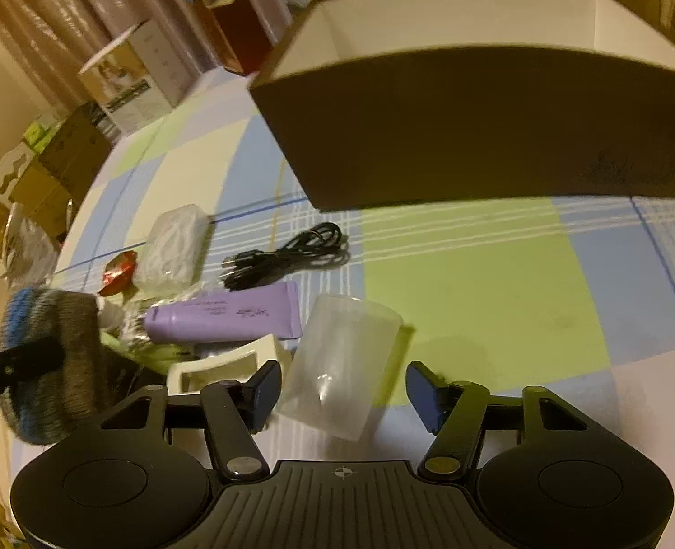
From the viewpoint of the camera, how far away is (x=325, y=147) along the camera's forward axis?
0.21 meters

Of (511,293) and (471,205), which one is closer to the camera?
(511,293)

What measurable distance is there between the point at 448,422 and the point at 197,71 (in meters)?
0.77

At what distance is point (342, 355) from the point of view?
0.18 m

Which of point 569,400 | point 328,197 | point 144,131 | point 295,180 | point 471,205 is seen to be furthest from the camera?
point 144,131

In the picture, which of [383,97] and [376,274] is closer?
[383,97]

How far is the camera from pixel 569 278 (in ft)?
0.59

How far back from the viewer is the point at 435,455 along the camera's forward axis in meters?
0.06

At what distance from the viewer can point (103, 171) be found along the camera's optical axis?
0.51 meters

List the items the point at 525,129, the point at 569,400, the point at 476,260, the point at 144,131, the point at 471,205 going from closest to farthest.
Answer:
the point at 569,400, the point at 525,129, the point at 476,260, the point at 471,205, the point at 144,131

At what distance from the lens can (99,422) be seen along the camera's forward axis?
0.204 ft

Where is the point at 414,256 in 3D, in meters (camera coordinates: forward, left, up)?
(0.224, -0.052, 0.012)

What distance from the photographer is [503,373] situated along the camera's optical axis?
0.17 metres

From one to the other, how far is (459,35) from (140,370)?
1.493ft

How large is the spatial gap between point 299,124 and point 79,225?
47.6 cm

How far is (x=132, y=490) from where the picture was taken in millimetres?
42

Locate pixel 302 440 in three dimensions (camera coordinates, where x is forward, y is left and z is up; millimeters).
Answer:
(182, 21, -98)

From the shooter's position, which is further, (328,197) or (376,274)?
(328,197)

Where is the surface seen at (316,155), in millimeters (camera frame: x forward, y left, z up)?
(216, 14, 79)

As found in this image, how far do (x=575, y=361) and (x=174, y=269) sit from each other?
0.998ft

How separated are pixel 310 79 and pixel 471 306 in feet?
0.53

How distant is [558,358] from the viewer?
0.16 metres

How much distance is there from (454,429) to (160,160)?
503 mm
